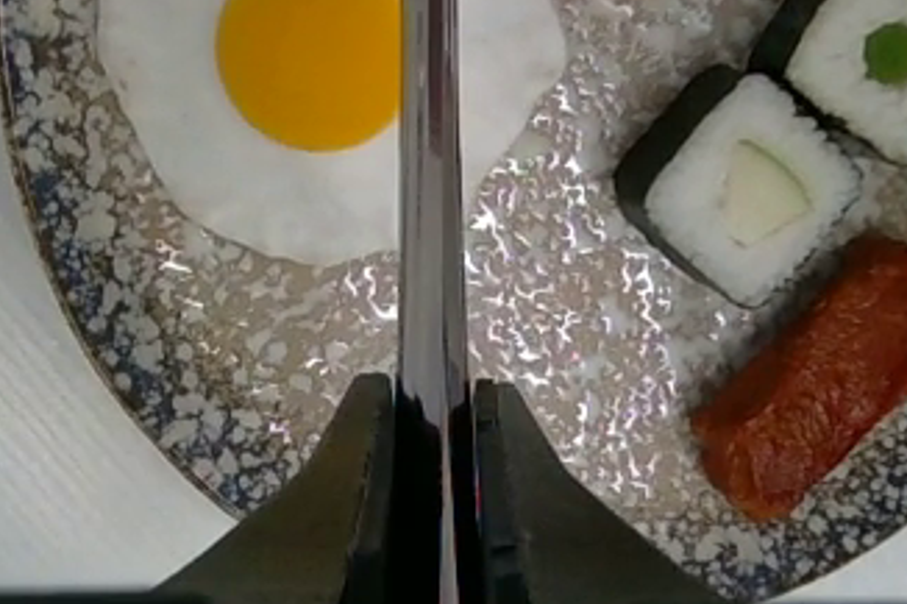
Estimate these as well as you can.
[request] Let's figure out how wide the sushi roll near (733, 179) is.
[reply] 4.5 cm
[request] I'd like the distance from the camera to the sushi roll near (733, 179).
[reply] 23.0 cm
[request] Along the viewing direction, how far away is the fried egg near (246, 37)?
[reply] 20.9 cm
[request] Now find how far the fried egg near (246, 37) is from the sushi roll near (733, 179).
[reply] 10.4 cm
